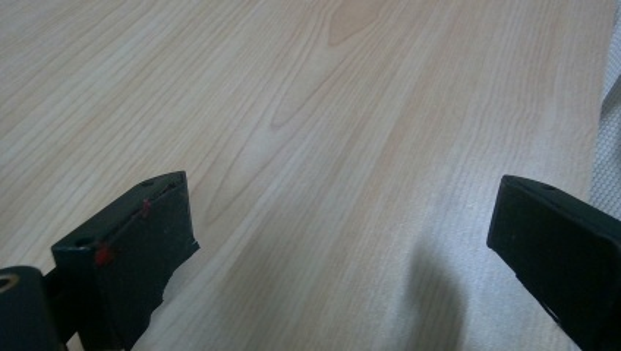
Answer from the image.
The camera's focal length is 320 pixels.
Q: I'd like the distance from the camera to the surface at (202, 174). Answer in centimeters. Just the number.
A: 12.9
Q: depth from camera for the surface at (579, 285)
Answer in centimeters. Just the number.
A: 6.4
Q: What is the distance between the surface at (287, 315) and the surface at (202, 174), measured point to point (centimeters)? Just the number.
A: 6.4
